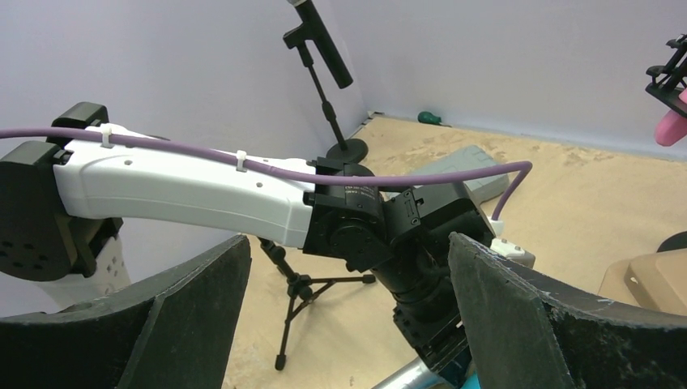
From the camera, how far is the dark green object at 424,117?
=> approx. 0.877 metres
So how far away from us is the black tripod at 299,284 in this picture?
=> approx. 0.543 metres
